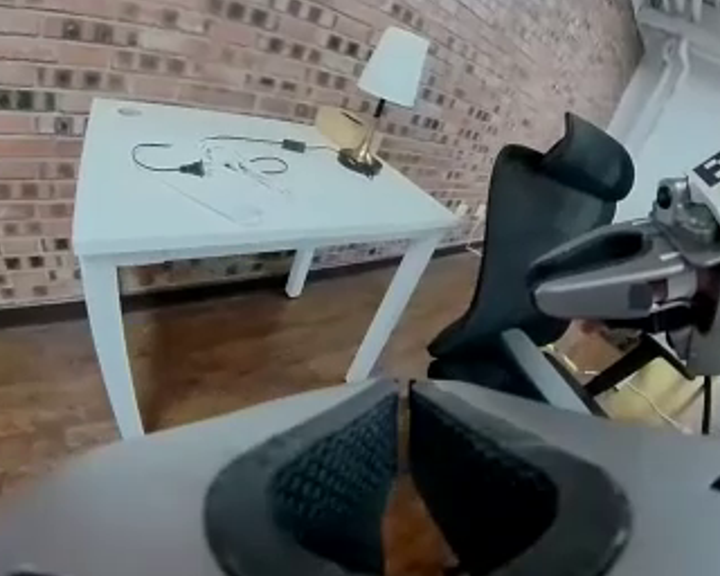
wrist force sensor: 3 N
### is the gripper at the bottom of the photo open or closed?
it's closed or very nearly closed, with the fingertips almost touching.

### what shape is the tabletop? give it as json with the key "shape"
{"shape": "rectangle"}

### At what distance from the camera does the spot at pixel (334, 230) appear? No need to be exact. Answer in a sentence.
The depth is 610 mm.

### If I'm looking through this camera, how far away is the spot at pixel (320, 295)? No need to be exact. Answer in a sentence.
That's 1607 mm.

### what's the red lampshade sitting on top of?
the lampshade is white, not red

### What's the camera's distance to the white table located at (244, 246)? No need to be exact. Tell me briefly.
530 mm, roughly.

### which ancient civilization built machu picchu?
the inca built machu picchu in the 15th century.

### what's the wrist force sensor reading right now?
3 newtons

### What's the distance to the lamp located at (392, 84) from the camera position? No need to be exact. Answer in a sentence.
It's 715 mm away.

